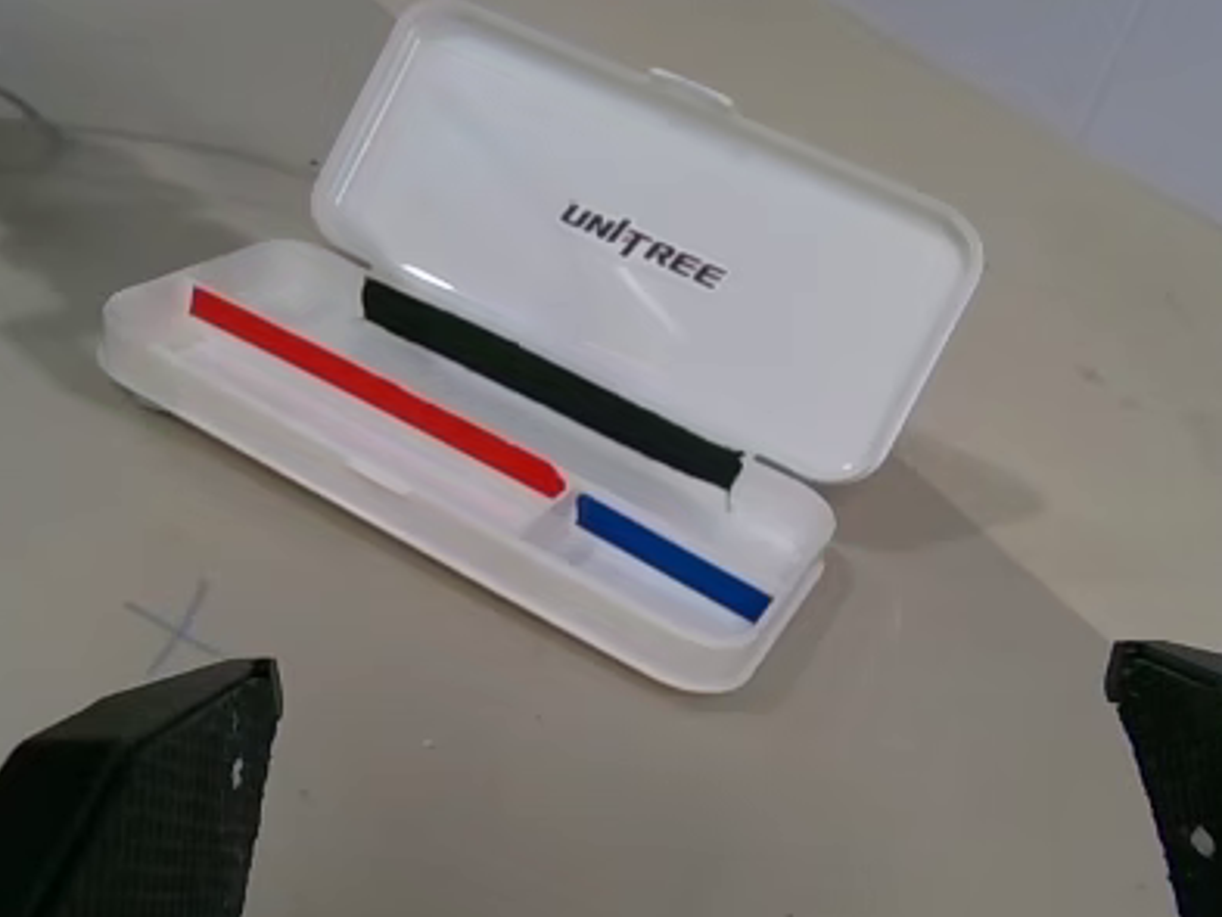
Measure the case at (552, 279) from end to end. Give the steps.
Actual size ≈ 13.8 cm
Edges: (409, 541), (666, 73)
Apparent size = √((666 - 409)² + (541 - 73)²) = 534 px
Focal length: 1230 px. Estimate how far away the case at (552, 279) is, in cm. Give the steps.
Depth = focal length × actual size / apparent size = 1230 × 13.8 / 534 = 31.8 cm
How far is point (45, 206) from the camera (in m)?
0.387
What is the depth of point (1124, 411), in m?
0.447
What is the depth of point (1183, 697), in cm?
9.1
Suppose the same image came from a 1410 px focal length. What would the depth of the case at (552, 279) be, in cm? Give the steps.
Depth = focal length × actual size / apparent size = 1410 × 13.8 / 534 = 36.4 cm
